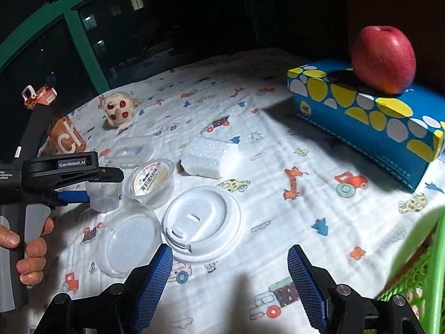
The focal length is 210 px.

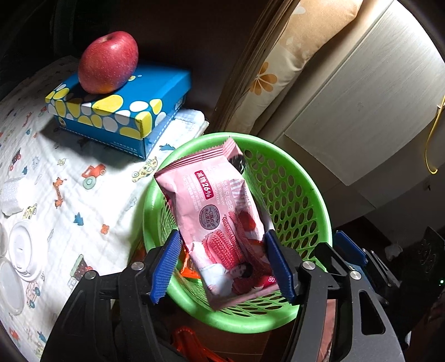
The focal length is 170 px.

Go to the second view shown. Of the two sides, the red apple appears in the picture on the left.
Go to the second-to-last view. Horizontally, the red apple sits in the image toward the right.
